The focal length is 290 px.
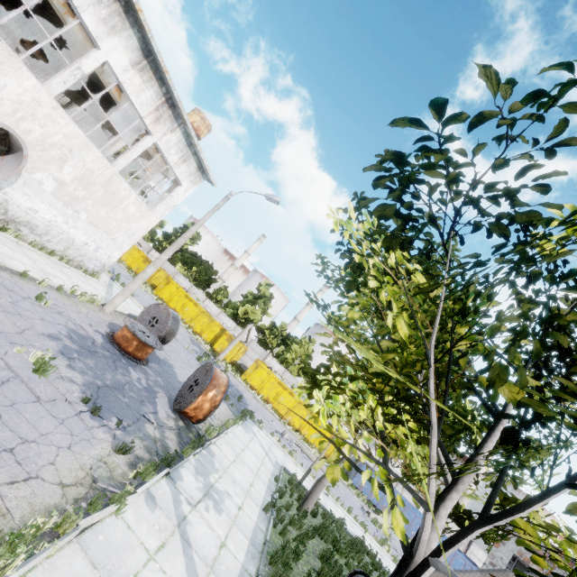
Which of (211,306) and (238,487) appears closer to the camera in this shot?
(238,487)

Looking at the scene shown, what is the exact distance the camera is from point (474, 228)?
226cm

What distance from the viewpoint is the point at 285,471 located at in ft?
48.4

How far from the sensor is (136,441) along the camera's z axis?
728 cm

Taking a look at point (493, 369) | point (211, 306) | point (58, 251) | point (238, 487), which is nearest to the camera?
point (493, 369)

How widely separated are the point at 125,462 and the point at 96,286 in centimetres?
1378

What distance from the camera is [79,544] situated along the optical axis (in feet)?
13.7

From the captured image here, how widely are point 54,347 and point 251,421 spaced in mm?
12911

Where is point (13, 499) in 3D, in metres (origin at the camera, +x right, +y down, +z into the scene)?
(-3.82, 2.93, 4.02)

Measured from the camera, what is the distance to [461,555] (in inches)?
961

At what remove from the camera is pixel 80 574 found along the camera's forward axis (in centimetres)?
387

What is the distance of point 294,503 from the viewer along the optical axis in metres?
12.0

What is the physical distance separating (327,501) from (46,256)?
63.8 ft

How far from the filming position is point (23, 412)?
212 inches

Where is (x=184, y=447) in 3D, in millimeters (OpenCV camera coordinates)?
(-3201, 4891, 8867)

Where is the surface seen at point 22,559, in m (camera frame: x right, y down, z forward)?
(-2.98, 3.04, 3.24)

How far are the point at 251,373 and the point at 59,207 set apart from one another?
2132 cm

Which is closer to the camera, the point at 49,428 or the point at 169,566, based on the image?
the point at 169,566

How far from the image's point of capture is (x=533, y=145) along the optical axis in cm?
161

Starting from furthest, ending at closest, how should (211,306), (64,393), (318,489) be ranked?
(211,306)
(318,489)
(64,393)

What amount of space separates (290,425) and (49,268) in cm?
2324

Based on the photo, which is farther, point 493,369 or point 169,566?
point 169,566

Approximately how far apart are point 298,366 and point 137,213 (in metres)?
27.0
